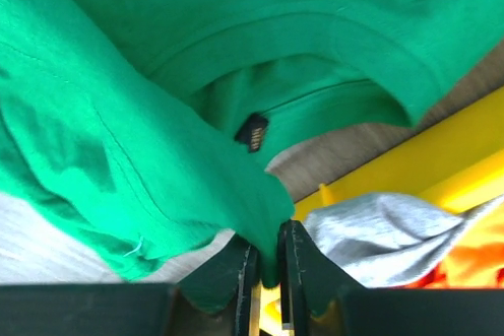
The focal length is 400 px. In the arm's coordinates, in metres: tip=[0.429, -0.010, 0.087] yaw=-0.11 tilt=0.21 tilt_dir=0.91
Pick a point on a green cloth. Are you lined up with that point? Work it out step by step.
Green cloth: pixel (115, 57)
Going straight down, the gripper lands at: (261, 135)
Gap right in the picture ≈ -0.053 m
Gap up in the picture ≈ 0.051 m
Picture right, in the arm's axes = (cos(yaw), sin(yaw)) = (cos(-0.11), sin(-0.11)) = (0.994, -0.110)
Picture up, in the arm's axes = (-sin(yaw), cos(yaw)) = (0.110, 0.994)
Move = gap right · picture right + gap up · picture up = -0.053 · (0.994, -0.110) + 0.051 · (0.110, 0.994) = (-0.047, 0.057) m
Target = tip + move = (0.429, -0.010) + (-0.047, 0.057) = (0.382, 0.047) m
Distance to move = √((-0.047)² + 0.057²) = 0.074 m
Lined up (within 0.02 m)? 0.074 ≥ 0.02, so no
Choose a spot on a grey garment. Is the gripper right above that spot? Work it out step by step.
Grey garment: pixel (386, 238)
Going straight down, the gripper lands at: (261, 135)
Gap right in the picture ≈ 0.044 m
Gap up in the picture ≈ -0.007 m
Picture right, in the arm's axes = (cos(yaw), sin(yaw)) = (cos(-0.11), sin(-0.11)) = (0.994, -0.110)
Picture up, in the arm's axes = (-sin(yaw), cos(yaw)) = (0.110, 0.994)
Move = gap right · picture right + gap up · picture up = 0.044 · (0.994, -0.110) + (-0.007) · (0.110, 0.994) = (0.043, -0.012) m
Target = tip + move = (0.429, -0.010) + (0.043, -0.012) = (0.472, -0.022) m
Distance to move = √(0.043² + (-0.012)²) = 0.045 m
Lined up (within 0.02 m)? 0.045 ≥ 0.02, so no
